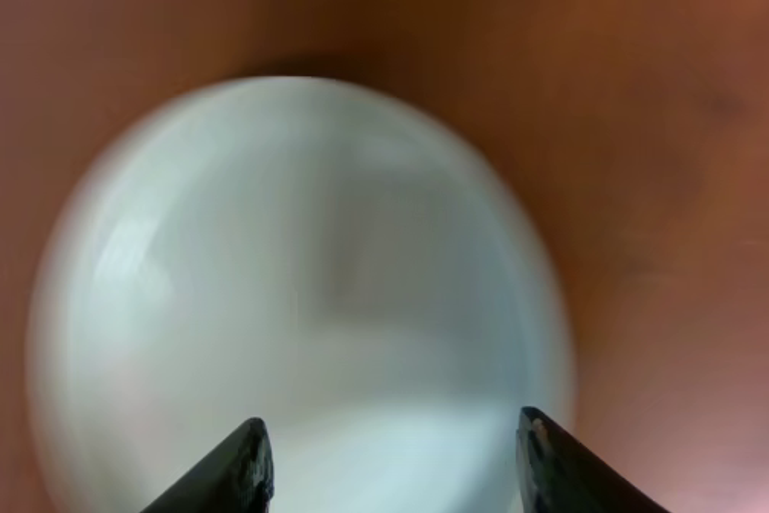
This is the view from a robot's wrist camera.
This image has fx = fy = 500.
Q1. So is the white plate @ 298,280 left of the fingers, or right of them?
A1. left

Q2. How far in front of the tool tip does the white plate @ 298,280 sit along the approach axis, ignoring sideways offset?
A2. 9.3 cm

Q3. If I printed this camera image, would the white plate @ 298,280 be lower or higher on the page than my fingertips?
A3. higher

